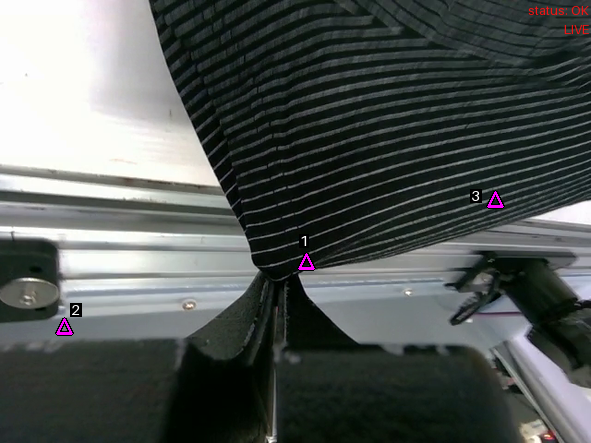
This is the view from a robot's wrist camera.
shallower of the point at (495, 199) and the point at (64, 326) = the point at (495, 199)
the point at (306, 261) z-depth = 138mm
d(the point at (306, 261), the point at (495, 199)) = 112mm
